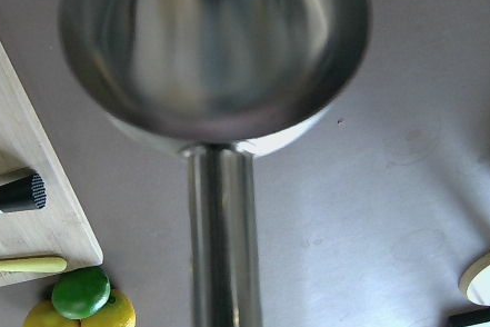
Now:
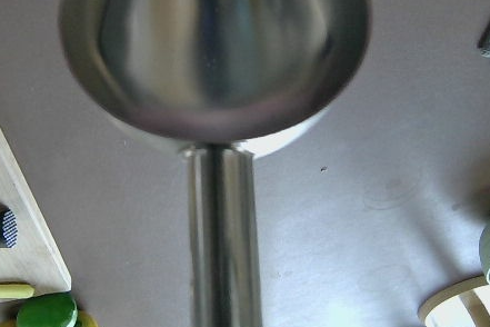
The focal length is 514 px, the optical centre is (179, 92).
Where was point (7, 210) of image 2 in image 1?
[35, 174]
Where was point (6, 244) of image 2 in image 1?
[36, 207]
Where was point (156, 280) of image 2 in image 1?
[185, 253]
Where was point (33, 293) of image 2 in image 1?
[67, 266]
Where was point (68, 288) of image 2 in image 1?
[99, 261]
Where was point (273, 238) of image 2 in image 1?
[298, 201]
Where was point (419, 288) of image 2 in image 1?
[456, 256]
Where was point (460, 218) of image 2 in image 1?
[488, 172]
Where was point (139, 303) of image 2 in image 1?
[171, 279]
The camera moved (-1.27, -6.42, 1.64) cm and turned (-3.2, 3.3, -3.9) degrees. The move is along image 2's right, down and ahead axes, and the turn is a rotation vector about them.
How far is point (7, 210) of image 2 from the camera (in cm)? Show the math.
Same point in image 1: (35, 174)
Lens distortion: small
With the camera's turn undone = (35, 174) rotated by (3.2, -3.3, 3.9) degrees = (-1, 135)
Shift in y = 135 − 210 = -75 px
Pixels from centre = 135 − 92 = 43 px
Depth = (focal length × move down − pixels from centre × move ahead) / shift = (514 × (-6.42) − 43 × 1.64) / (-75) = (-3299.88 − 70.52) / (-75) = -3370.4 / (-75) = 44.9 cm
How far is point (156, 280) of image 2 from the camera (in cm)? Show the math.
Same point in image 1: (185, 253)
Lens distortion: small
With the camera's turn undone = (185, 253) rotated by (3.2, -3.3, 3.9) degrees = (146, 221)
Shift in y = 221 − 280 = -59 px
Pixels from centre = 221 − 92 = 129 px
Depth = (focal length × move down − pixels from centre × move ahead) / shift = (514 × (-6.42) − 129 × 1.64) / (-59) = (-3299.88 − 211.56) / (-59) = -3511.44 / (-59) = 59.5 cm
